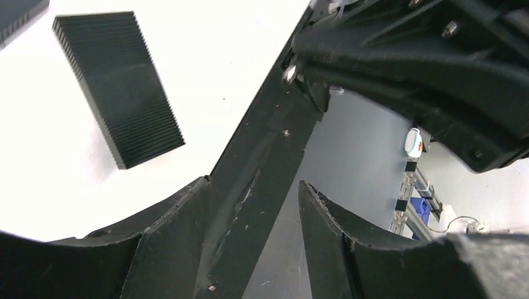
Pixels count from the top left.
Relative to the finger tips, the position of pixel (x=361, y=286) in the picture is lower.
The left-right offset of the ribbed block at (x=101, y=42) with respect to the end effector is 141mm to the left.
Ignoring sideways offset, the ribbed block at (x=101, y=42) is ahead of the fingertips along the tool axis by 146mm.
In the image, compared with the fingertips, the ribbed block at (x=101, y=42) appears higher.
